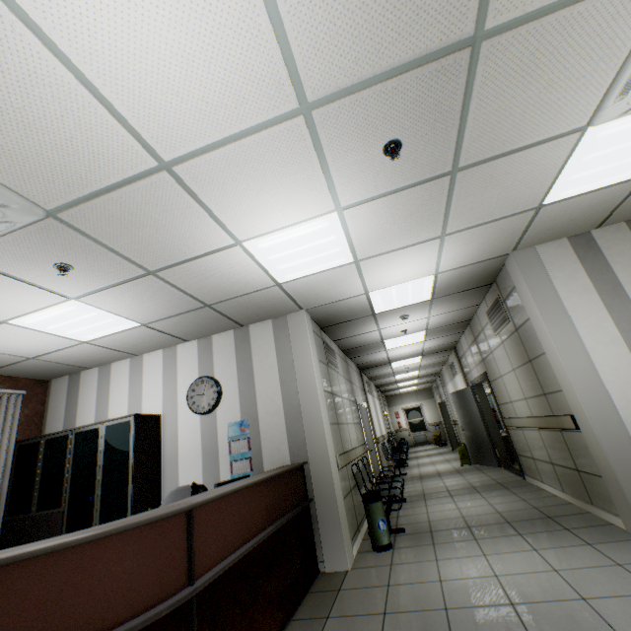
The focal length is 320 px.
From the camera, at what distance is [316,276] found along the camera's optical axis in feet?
12.8

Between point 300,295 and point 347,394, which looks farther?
point 347,394

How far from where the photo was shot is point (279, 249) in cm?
325

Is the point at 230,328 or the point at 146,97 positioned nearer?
the point at 146,97

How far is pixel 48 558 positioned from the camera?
1.44 meters

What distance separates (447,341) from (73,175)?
8.54 meters

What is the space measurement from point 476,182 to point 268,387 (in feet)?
11.7

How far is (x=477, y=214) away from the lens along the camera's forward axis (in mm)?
3281

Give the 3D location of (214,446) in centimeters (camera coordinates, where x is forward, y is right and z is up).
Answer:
(457, -146, -189)

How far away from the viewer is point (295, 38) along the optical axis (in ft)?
5.19

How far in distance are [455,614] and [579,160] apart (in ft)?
12.8

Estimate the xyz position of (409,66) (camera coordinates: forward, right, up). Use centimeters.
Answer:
(181, 54, 143)

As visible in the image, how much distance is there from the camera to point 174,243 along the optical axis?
286cm

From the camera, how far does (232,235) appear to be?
2.92 m

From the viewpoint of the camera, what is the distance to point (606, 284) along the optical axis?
12.6 feet

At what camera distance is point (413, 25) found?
1.62 metres

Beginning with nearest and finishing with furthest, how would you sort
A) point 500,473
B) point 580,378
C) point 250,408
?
point 580,378
point 250,408
point 500,473

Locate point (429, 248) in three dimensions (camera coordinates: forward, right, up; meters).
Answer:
(3.77, 1.36, 0.80)

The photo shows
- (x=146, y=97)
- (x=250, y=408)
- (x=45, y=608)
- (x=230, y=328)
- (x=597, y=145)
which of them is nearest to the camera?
(x=45, y=608)

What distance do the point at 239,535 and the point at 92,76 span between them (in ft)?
10.0

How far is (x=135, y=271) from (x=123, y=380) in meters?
3.07

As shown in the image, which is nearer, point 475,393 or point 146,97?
point 146,97

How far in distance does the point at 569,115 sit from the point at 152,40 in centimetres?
277
